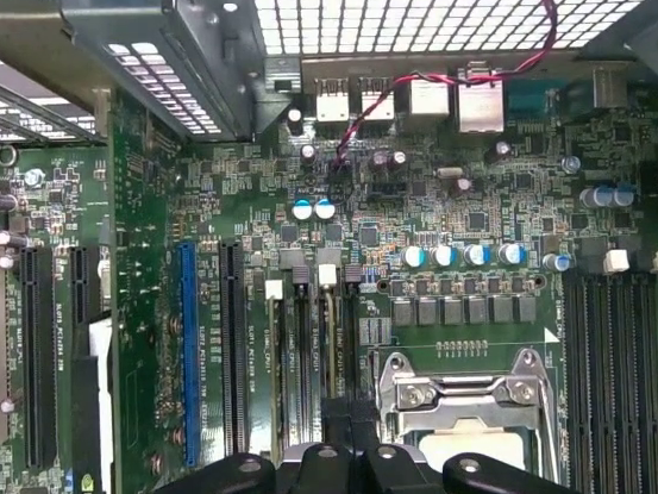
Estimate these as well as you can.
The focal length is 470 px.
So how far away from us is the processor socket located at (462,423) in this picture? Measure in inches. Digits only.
7.7

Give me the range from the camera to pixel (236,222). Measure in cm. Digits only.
19.9

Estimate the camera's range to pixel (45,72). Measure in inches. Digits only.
4.5

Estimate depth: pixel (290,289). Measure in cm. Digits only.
19.7

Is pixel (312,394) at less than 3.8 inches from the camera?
no

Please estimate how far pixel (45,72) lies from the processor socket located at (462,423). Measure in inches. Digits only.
7.5

